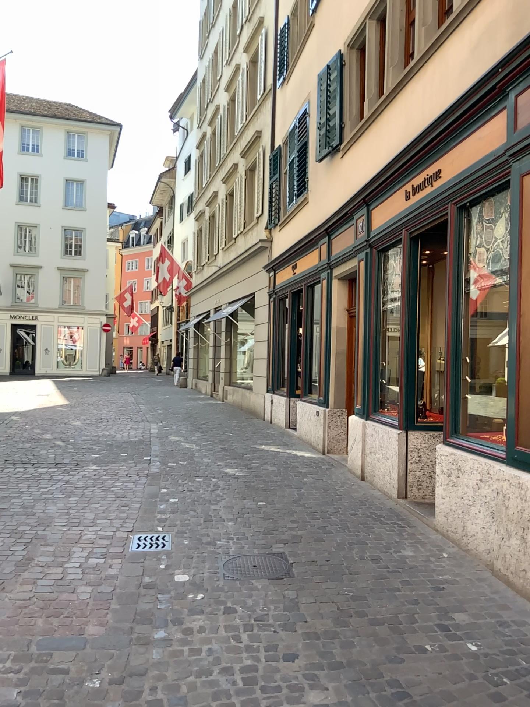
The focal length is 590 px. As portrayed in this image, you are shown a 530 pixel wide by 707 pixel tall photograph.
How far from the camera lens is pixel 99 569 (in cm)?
405

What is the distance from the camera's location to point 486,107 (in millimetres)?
4434

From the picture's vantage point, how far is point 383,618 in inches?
134

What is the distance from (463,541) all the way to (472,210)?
265 centimetres

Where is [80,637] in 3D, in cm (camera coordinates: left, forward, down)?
(98, 311, 151)

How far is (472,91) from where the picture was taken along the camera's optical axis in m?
4.48

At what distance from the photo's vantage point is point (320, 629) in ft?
10.7

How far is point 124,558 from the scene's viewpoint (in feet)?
14.1

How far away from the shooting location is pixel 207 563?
424cm

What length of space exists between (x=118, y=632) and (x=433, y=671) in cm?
165

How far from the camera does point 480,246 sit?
15.7 feet

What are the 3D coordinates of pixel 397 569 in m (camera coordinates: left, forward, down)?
(-0.93, 4.16, 1.54)

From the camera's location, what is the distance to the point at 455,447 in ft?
15.5

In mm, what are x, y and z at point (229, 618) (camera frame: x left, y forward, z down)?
(212, 3371, 1532)
